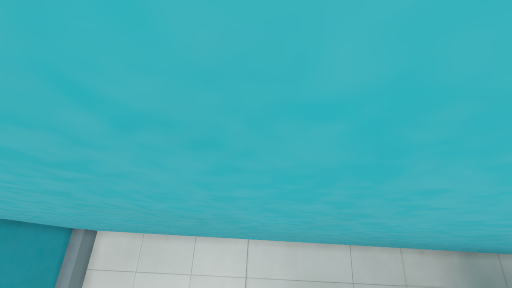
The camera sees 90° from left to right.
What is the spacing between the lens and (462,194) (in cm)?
26.1

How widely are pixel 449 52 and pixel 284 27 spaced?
0.184ft

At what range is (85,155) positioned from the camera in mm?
207

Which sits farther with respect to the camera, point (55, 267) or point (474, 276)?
point (474, 276)

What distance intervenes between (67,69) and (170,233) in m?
1.358

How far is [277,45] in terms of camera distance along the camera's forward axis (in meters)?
0.087

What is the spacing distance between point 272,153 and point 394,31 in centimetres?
11.5

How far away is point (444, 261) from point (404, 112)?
1865mm

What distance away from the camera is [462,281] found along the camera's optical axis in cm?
147.0

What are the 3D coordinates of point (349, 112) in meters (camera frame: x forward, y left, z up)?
(0.124, -0.045, 0.015)

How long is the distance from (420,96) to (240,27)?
82 millimetres

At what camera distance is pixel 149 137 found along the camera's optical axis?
16.6cm

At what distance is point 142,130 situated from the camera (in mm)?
156

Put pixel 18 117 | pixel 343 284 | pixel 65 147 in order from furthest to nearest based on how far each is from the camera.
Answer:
pixel 343 284 > pixel 65 147 > pixel 18 117

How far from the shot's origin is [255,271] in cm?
143.1

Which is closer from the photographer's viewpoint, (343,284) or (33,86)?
(33,86)

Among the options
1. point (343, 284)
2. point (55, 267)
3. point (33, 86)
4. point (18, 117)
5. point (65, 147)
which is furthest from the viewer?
point (343, 284)

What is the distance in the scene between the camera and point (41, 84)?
11.6 centimetres

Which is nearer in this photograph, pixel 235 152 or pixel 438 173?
pixel 235 152

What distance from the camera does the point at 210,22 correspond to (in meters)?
0.079

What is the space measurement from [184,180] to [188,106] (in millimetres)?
156

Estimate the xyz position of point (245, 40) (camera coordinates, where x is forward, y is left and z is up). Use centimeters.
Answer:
(8.5, 0.3, 3.4)

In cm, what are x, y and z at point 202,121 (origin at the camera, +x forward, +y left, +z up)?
(14.1, 2.9, 1.2)
